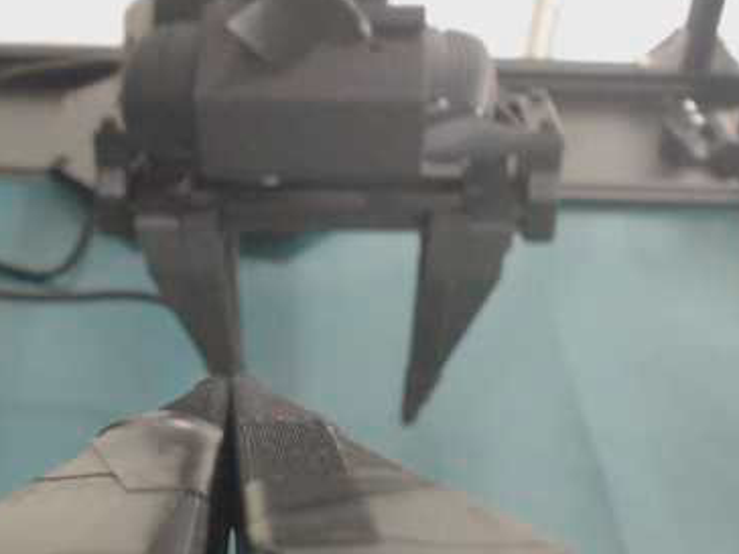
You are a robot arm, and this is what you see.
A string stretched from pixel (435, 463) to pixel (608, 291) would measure one hundred eighty-three millimetres.
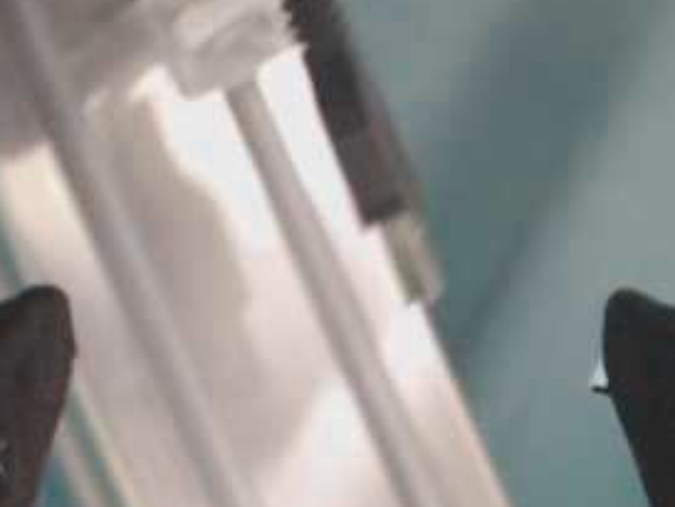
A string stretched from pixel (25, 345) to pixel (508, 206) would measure one hundred seventy-two millimetres.
